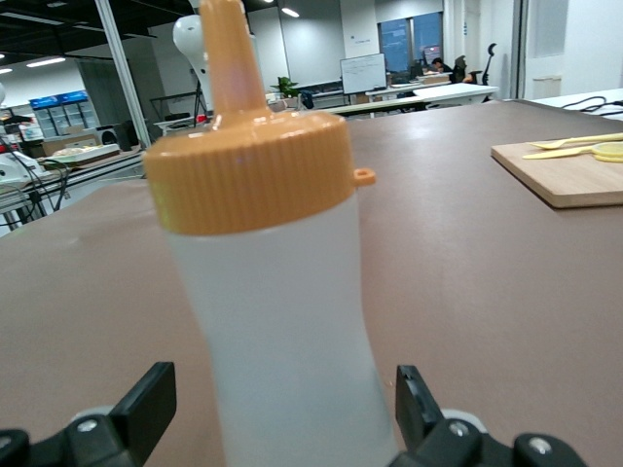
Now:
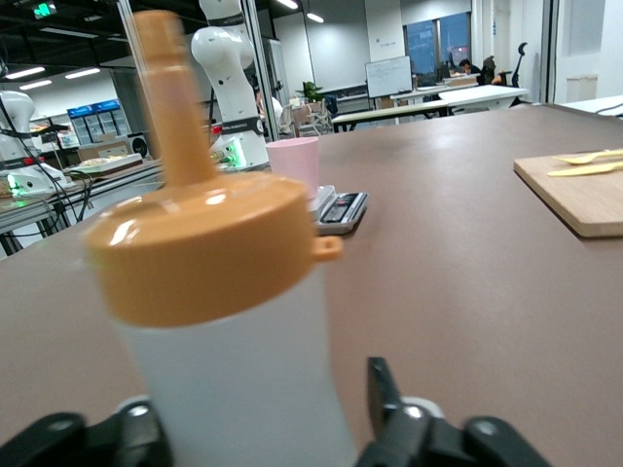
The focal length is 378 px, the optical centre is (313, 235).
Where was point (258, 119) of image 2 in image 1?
hidden
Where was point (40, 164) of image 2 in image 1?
[13, 152]
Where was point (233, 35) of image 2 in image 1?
hidden
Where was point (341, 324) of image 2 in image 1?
hidden
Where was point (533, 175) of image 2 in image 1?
[510, 158]
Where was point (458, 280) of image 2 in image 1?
[450, 244]
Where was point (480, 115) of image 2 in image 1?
[455, 109]
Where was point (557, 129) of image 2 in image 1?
[527, 122]
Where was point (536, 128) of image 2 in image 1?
[509, 121]
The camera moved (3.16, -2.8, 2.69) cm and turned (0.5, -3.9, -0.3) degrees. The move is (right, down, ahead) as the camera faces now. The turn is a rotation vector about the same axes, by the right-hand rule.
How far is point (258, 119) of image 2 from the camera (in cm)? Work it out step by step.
In image 1: hidden, so can't triangulate
Depth by eye: about 114.7 cm
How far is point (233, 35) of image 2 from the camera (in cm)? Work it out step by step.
In image 1: hidden, so can't triangulate
Depth by eye: about 105.0 cm
